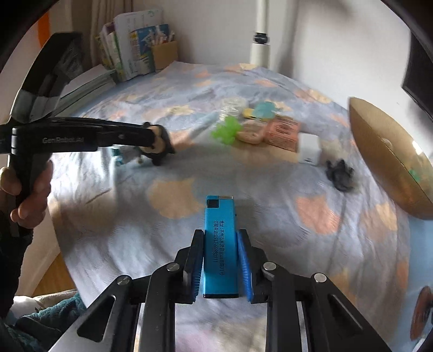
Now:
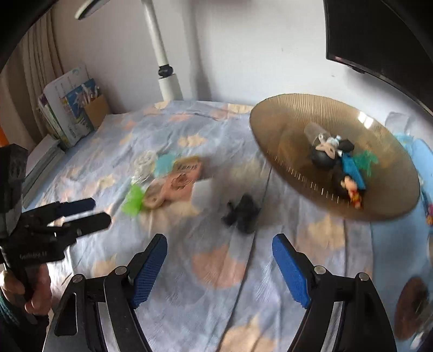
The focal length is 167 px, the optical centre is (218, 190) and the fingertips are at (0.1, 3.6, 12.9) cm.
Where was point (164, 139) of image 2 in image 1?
[250, 94]
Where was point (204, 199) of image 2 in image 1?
[315, 148]
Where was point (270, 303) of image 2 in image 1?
[356, 257]
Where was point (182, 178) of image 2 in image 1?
[285, 127]
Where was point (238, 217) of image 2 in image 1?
[336, 175]
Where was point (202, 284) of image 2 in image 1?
[304, 227]
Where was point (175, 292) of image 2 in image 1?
[277, 231]
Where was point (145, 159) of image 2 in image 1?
[235, 102]
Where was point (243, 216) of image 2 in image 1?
[339, 176]
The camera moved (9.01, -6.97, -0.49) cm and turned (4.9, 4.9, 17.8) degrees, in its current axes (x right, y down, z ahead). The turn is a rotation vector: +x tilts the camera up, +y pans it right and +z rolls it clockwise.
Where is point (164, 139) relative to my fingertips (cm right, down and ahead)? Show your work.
Same point in image 1: (250, 94)
Lens distortion: too large to triangulate
Depth by eye ~ 31.2 cm
Right of the camera ~ -10.7 cm
Down from the camera ~ -10.4 cm
From the fingertips = (right, down, depth) - fingertips = (-10.7, -10.4, 31.2) - (0.1, 3.6, 12.9) = (-10.8, -14.0, 18.3) cm
Would closing now pinch that exact spot? no
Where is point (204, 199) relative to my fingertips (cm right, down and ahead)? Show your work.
Same point in image 1: (315, 148)
Lens distortion: too large to triangulate
Depth by eye ~ 17.6 cm
Right of the camera = (x - centre x) * depth / focal length = (204 - 218) * 17.6 / 167 = -1.5 cm
Down from the camera = (y - centre y) * depth / focal length = (199 - 190) * 17.6 / 167 = 0.9 cm
From the fingertips = (right, down, depth) - fingertips = (-1.5, 0.9, 17.6) - (0.1, 3.6, 12.9) = (-1.6, -2.7, 4.7) cm
Would closing now pinch that exact spot? no
